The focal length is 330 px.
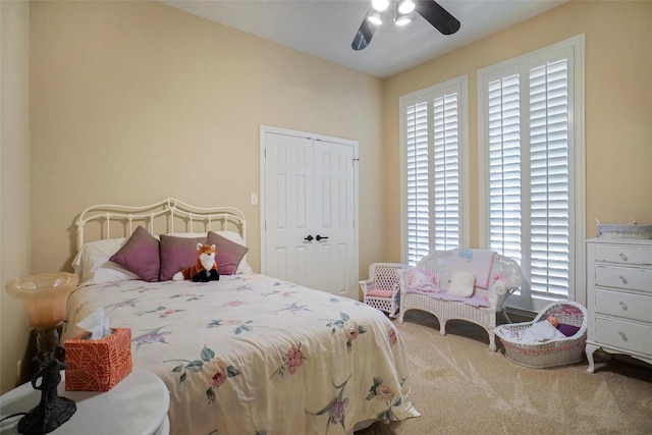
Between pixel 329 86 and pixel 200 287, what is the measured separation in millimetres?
2968

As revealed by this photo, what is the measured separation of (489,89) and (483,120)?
13.0 inches

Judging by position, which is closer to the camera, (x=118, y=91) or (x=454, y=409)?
(x=454, y=409)

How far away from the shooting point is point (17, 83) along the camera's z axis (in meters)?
2.00

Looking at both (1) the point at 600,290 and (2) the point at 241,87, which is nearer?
(1) the point at 600,290

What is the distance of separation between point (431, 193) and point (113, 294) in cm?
338

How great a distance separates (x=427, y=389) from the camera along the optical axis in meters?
2.25

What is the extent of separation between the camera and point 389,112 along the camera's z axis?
4.62 metres

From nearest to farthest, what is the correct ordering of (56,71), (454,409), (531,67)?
(454,409)
(56,71)
(531,67)

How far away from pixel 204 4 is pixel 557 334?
13.6 feet

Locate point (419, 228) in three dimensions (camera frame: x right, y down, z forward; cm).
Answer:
(119, 14, 422)

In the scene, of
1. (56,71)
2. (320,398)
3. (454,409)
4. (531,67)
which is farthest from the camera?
(531,67)

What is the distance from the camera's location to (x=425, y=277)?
3.65 metres

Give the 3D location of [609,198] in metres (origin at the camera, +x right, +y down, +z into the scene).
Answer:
(2.37, -0.16, 2.75)

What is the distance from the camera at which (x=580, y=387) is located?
224 cm

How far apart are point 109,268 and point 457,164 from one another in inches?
139

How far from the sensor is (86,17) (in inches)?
103

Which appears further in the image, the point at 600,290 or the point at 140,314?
the point at 600,290

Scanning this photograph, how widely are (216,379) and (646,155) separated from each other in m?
3.36

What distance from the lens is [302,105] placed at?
3889 millimetres

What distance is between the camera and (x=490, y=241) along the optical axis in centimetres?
353

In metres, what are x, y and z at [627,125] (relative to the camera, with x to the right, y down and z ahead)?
(2.42, -0.74, 2.65)

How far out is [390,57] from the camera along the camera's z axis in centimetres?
400
